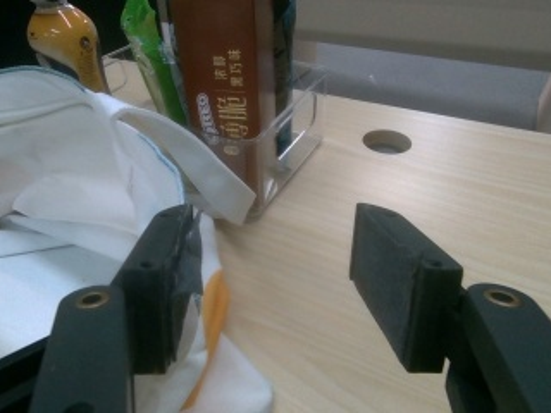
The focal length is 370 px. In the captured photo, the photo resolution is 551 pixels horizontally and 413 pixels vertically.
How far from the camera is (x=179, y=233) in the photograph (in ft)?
0.278

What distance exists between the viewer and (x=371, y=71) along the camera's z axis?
7.019ft

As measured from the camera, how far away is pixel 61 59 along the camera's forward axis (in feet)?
1.024

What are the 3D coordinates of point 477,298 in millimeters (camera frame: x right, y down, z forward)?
(36, 16, 70)

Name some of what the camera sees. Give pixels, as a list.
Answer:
- clear bin (298,121)

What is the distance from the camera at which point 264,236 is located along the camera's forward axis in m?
0.304

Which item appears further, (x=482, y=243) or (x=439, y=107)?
(x=439, y=107)

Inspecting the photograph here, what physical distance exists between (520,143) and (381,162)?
14.8 centimetres

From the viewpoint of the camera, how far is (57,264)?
27.6 cm

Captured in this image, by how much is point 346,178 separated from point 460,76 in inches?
80.07

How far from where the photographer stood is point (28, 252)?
28.4 centimetres

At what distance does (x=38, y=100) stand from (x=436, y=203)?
1.037 feet

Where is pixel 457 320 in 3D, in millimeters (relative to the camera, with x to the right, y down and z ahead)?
(33, 21, 72)

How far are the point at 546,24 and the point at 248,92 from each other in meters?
1.402

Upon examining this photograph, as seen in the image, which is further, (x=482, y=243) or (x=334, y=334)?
(x=482, y=243)

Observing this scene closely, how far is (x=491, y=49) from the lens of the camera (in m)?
1.350

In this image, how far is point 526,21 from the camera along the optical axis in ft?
4.146
